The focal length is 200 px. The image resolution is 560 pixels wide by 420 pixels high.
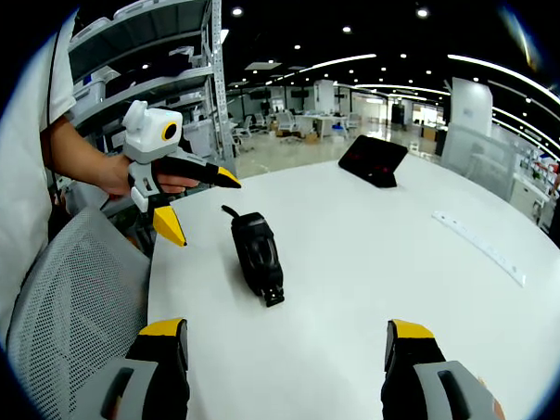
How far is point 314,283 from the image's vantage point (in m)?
0.240

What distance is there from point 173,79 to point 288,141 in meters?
3.638

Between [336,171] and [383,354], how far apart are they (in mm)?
532

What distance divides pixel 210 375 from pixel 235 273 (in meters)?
0.152

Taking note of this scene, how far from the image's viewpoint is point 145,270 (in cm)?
28.5

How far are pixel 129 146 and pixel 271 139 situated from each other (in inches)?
178.34

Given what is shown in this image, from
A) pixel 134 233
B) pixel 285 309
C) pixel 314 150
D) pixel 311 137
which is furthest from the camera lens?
pixel 311 137

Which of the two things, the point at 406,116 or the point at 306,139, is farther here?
the point at 406,116

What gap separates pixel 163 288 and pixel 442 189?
0.738 m

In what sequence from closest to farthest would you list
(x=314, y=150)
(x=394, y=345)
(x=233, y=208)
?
(x=394, y=345) → (x=233, y=208) → (x=314, y=150)

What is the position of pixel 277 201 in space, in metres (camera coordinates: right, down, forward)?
(-0.005, -0.019, 0.444)

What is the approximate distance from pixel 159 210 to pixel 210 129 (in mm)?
1175

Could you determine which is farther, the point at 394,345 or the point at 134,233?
the point at 134,233

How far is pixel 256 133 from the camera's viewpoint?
16.659 feet

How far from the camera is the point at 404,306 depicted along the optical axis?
0.186m

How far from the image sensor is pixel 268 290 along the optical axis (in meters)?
0.221

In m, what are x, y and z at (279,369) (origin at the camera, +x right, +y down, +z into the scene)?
(-0.002, 0.155, 0.146)

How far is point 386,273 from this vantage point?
0.772 ft

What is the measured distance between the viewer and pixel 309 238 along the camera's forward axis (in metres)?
0.321

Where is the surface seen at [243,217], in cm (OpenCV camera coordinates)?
(-4.6, 0.9, 24.4)

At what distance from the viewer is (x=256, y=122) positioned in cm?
511.2

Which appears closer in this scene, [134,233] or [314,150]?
[134,233]

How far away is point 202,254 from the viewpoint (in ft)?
1.017
